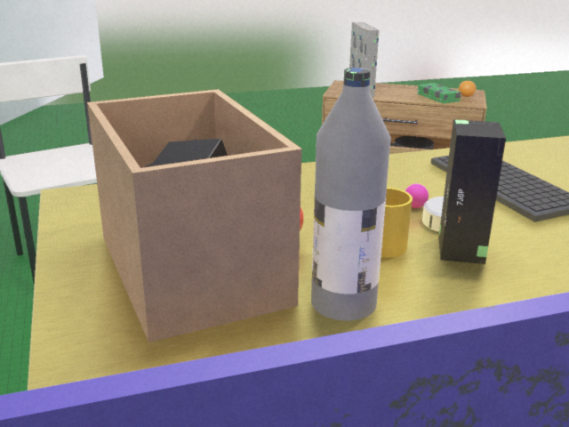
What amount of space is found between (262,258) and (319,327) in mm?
114

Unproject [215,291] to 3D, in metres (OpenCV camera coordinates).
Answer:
(-0.085, 0.095, 0.794)

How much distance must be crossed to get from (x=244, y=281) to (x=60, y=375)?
0.777 feet

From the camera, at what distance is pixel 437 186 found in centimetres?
123.8

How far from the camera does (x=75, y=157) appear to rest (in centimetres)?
273.9

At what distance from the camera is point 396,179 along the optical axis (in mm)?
1268

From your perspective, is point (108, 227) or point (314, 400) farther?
point (108, 227)

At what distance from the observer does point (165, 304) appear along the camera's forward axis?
772 mm

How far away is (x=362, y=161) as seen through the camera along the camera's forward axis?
2.421 ft

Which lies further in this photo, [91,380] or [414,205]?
[414,205]

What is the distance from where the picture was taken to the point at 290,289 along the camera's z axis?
2.763ft

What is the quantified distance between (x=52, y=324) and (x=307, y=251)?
383 mm

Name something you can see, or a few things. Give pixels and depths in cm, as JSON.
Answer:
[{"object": "ball", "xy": [418, 195], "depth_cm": 112.0}]

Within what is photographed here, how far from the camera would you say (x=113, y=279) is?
91.4 cm

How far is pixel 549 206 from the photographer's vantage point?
1116 mm

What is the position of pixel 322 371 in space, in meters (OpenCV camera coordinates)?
(0.023, 0.094, 0.387)

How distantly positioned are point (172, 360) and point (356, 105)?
362 mm

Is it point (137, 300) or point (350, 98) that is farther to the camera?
point (137, 300)
